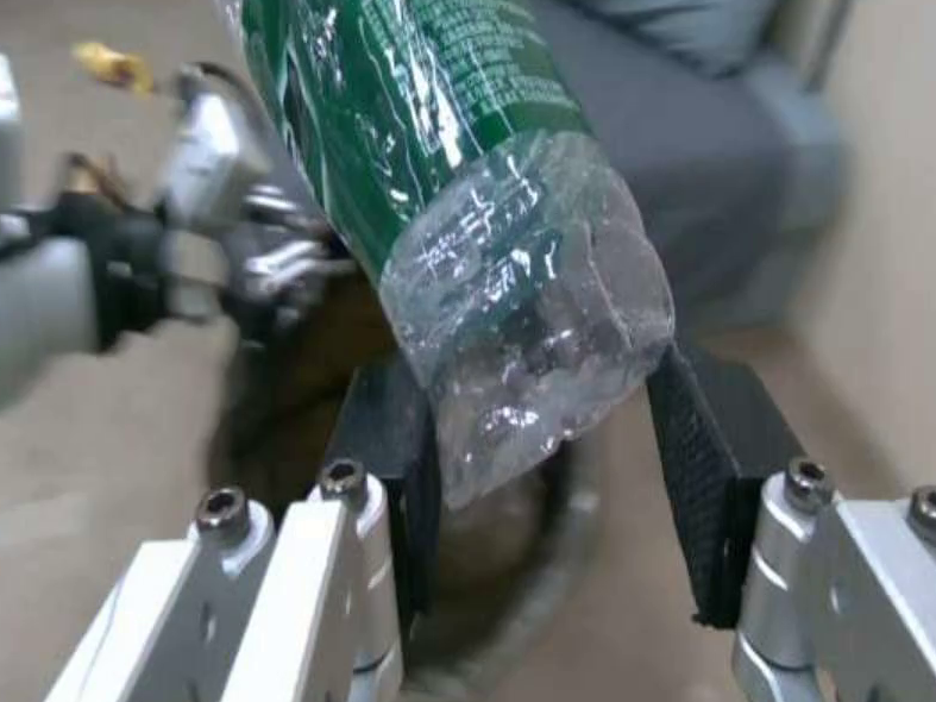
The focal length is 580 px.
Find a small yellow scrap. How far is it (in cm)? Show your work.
Position in the image: (104, 62)
Endpoints: (71, 53), (154, 80)
Span in the image = sqrt((154 - 71)^2 + (80 - 53)^2) = 87 px
True span: about 21.2 cm
Depth = focal length * true span / span in the image = 580 * 21.2 / 87 = 141.3 cm
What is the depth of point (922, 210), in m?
0.73
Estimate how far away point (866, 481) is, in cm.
86.7
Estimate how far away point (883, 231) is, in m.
0.78
